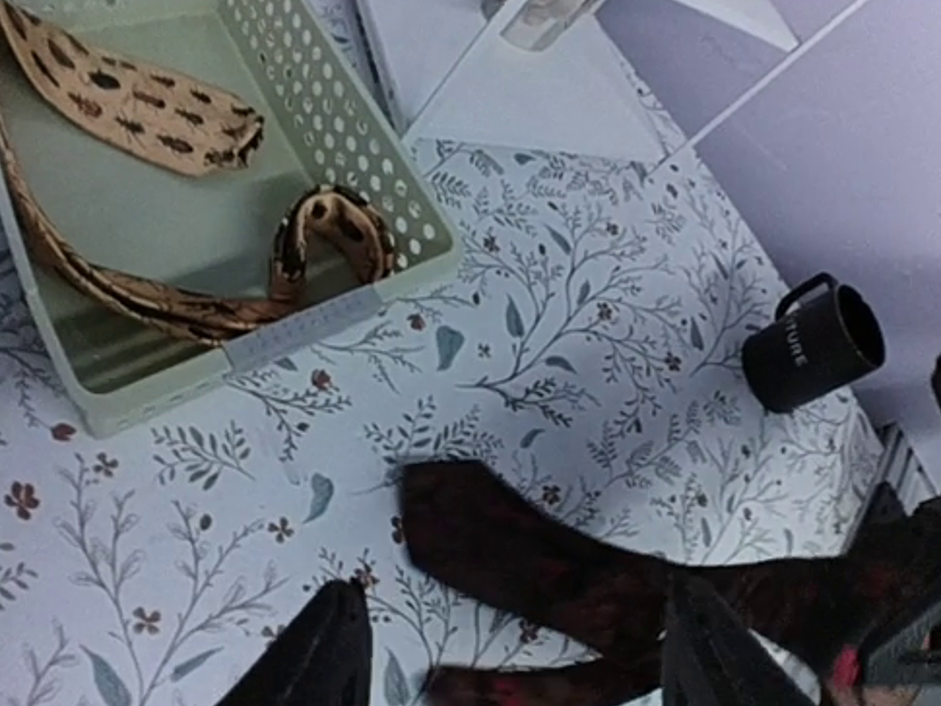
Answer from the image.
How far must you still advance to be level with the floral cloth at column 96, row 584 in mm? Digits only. 89
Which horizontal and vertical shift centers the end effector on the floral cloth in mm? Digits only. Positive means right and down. (-189, 139)
